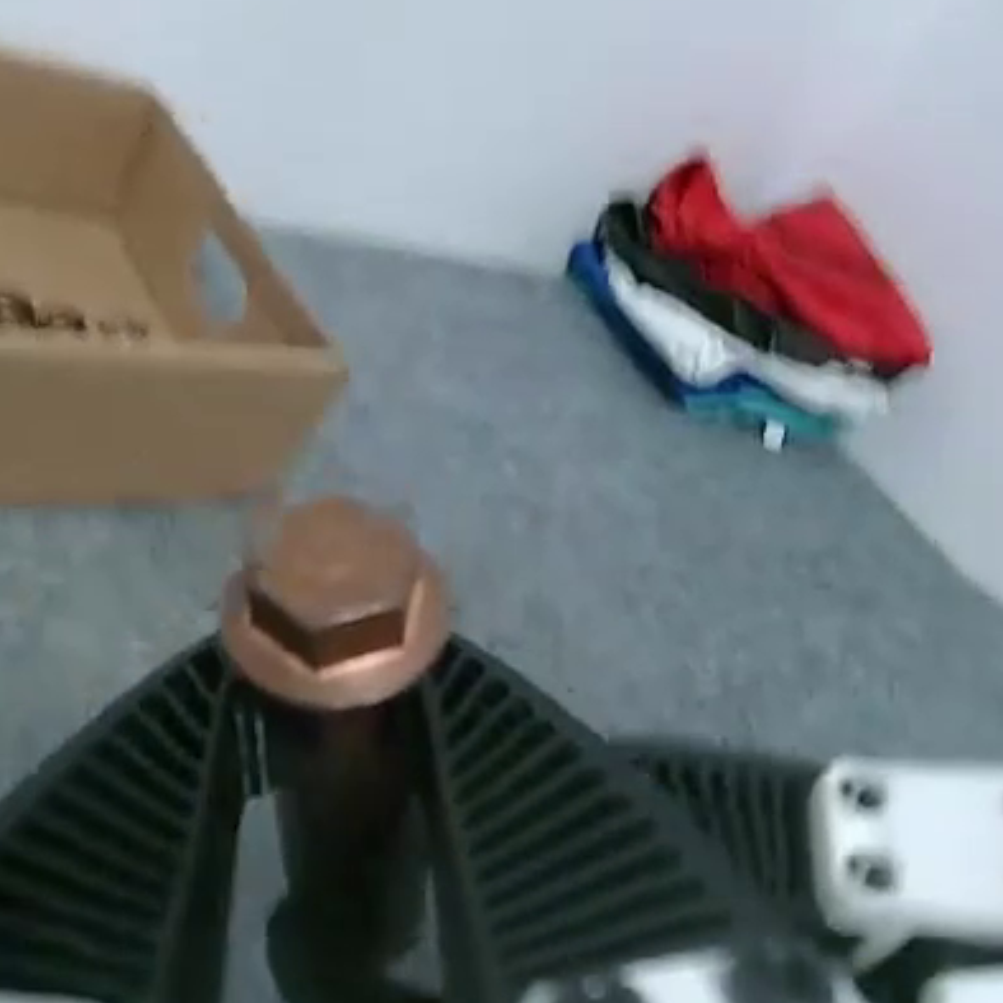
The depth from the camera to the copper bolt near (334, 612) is 10.9 cm.
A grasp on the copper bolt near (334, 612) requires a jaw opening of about 2.0 cm.
